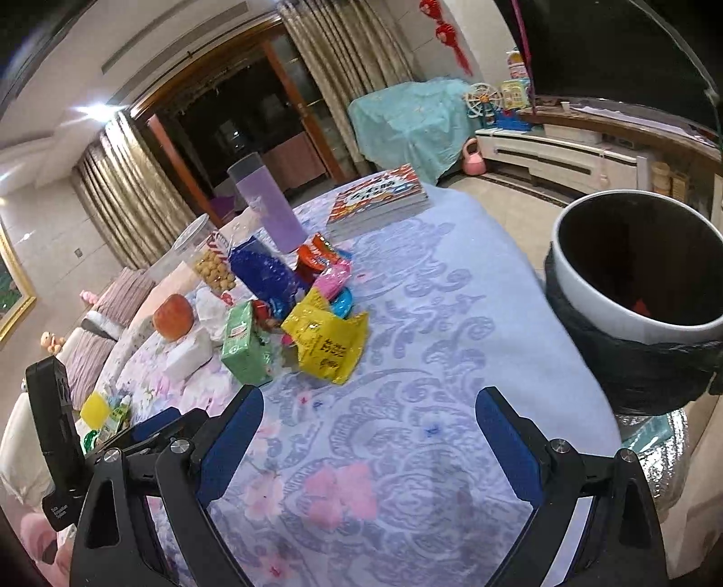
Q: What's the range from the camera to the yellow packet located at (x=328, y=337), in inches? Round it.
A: around 8 inches
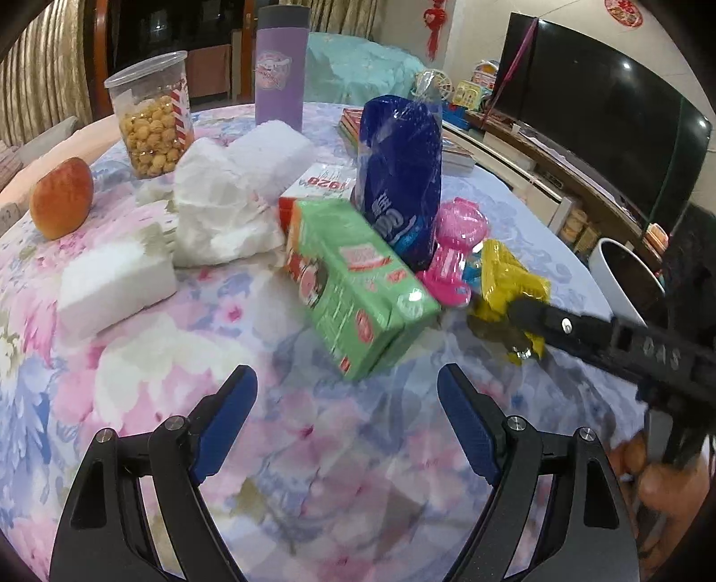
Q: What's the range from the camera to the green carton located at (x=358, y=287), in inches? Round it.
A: around 4 inches
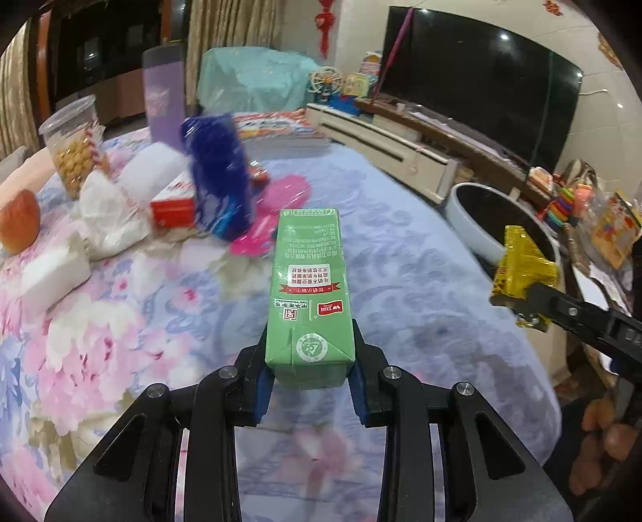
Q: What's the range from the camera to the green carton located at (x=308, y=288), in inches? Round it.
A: around 4 inches
